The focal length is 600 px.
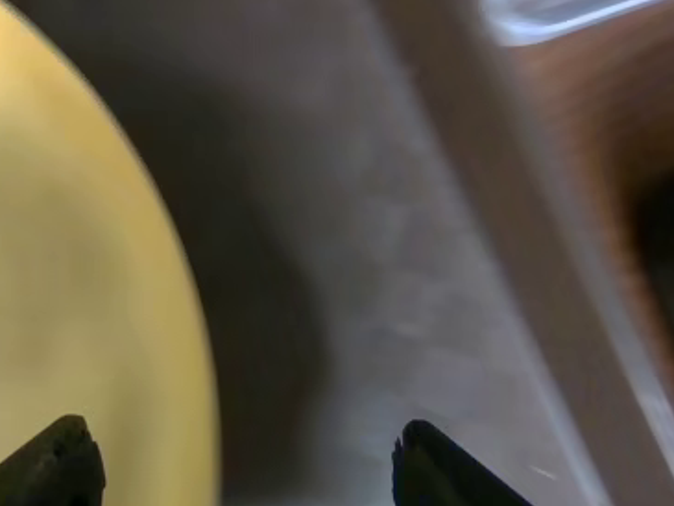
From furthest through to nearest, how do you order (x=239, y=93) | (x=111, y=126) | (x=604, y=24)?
1. (x=604, y=24)
2. (x=239, y=93)
3. (x=111, y=126)

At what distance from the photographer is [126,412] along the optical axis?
10.0 cm

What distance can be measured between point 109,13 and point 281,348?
0.07 m

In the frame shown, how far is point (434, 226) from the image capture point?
0.13 meters

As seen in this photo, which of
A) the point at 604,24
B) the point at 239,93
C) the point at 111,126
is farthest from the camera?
the point at 604,24

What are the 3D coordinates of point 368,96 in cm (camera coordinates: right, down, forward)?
(0.6, -3.3, 12.8)

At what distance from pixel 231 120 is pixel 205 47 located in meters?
0.02

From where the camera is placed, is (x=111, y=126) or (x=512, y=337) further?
(x=512, y=337)

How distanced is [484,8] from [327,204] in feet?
0.18

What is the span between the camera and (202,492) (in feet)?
0.34

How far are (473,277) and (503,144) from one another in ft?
0.10

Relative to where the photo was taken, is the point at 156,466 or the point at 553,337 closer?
the point at 156,466

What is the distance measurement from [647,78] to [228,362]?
0.376 ft

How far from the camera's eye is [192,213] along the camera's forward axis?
0.12 m

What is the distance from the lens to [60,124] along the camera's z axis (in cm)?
9.8

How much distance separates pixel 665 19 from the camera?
150mm

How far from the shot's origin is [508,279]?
132mm

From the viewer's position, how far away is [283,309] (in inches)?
4.69

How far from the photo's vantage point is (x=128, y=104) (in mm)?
114

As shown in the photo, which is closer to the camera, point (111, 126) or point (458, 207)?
point (111, 126)

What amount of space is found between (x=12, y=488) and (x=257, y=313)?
5.9cm

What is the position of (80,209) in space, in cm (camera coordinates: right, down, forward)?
(-4.4, -0.7, 9.8)

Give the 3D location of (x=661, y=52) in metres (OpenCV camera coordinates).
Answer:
(0.074, -0.046, 0.149)
